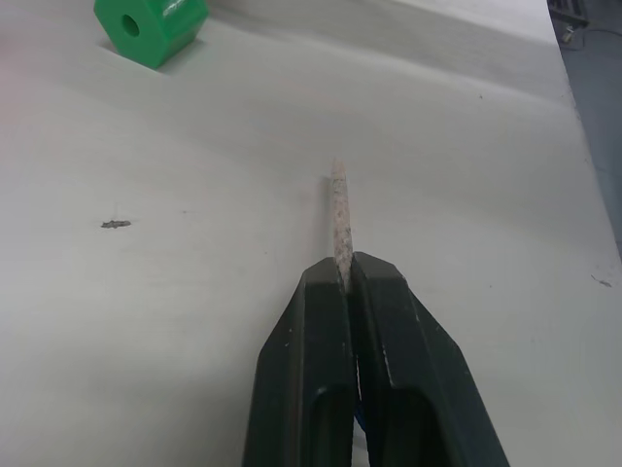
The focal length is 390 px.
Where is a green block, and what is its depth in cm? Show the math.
Position in the image: (148, 31)
Edges: (107, 34), (196, 34)
Span in the image = 196 - 107 = 89 px
Actual span ≈ 3.3 cm
Depth = focal length · actual span / span in the image = 390 · 3.3 / 89 = 14.5 cm
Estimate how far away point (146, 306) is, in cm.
10.3
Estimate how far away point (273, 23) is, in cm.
19.6
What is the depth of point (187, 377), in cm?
9.4
